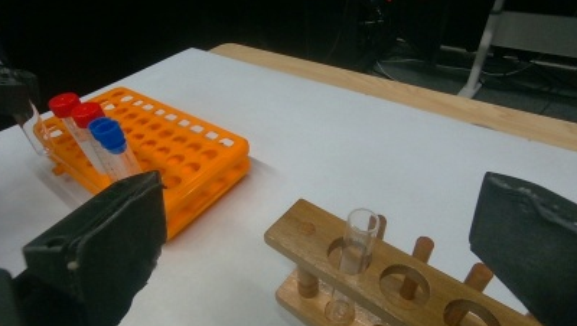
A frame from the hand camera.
- what is distance of the spot at (111,75) to the camera
Give it in cm.
- The camera is 113.0cm from the spot at (111,75).
- Pick the farther one: the spot at (43,245) or the spot at (16,196).
- Looks like the spot at (16,196).
- What is the distance between the camera and the spot at (179,126)? Give it in cm.
- That's 33.7cm.
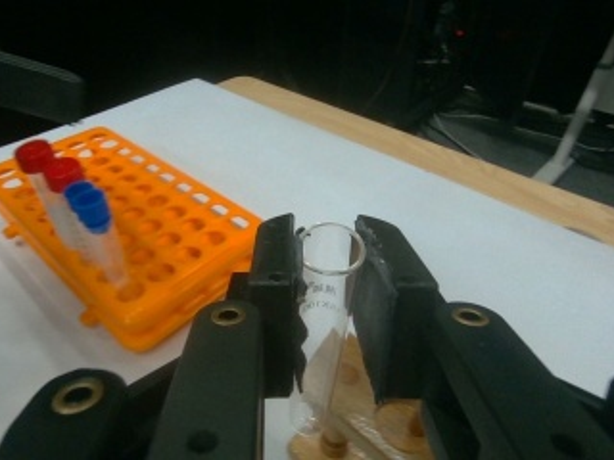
- what is distance of the spot at (162,163) to the camera
Give it in cm.
- The camera is 36.0cm from the spot at (162,163).
- Pick the farther one: the spot at (271,142) or the spot at (613,359).
- Looks like the spot at (271,142).
- What is the distance between the camera and the spot at (183,215)? Give it in cm.
- That's 31.7cm.
